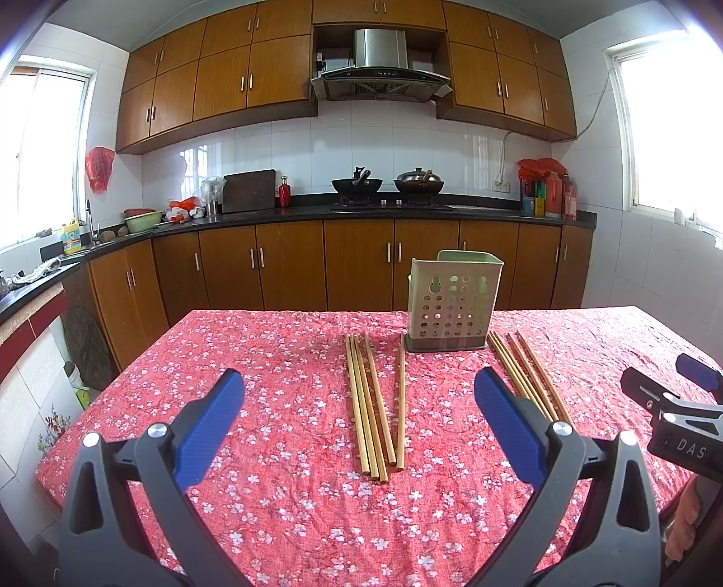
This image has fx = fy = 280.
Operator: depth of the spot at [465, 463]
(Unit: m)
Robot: 0.214 m.
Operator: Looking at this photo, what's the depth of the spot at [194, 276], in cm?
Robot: 148.4 cm.
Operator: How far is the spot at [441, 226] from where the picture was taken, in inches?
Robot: 57.3 in.
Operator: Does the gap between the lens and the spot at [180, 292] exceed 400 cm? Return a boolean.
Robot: False
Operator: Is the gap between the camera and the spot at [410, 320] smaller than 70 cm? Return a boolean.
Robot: True
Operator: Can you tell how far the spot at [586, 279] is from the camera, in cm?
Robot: 159.5 cm.
